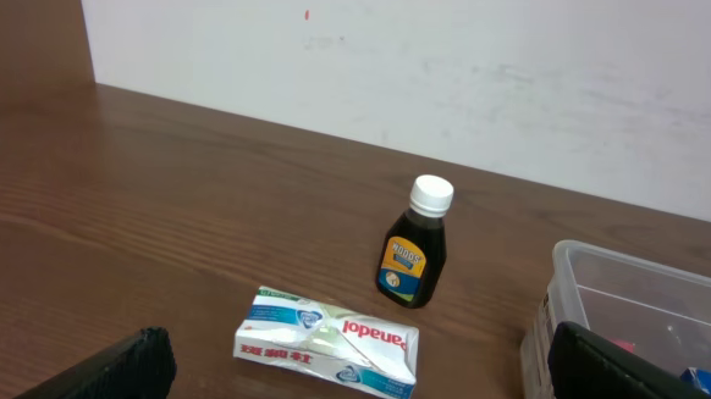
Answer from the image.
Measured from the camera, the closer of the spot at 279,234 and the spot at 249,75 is the spot at 279,234.
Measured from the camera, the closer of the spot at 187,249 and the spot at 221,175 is the spot at 187,249.
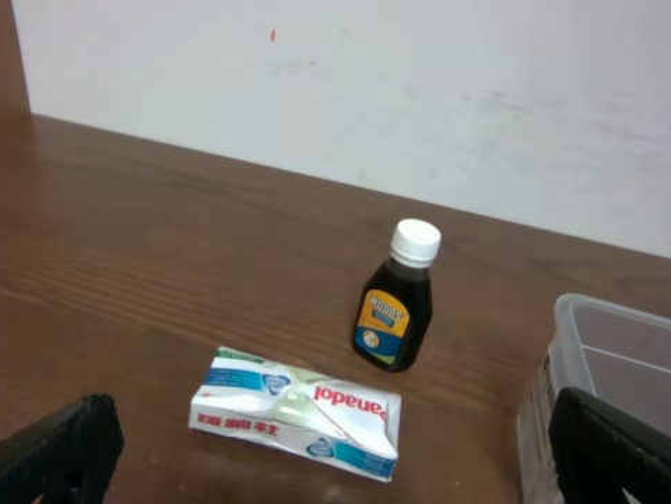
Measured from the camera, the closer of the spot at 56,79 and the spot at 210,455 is the spot at 210,455.
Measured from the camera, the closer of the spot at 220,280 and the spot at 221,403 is the spot at 221,403.
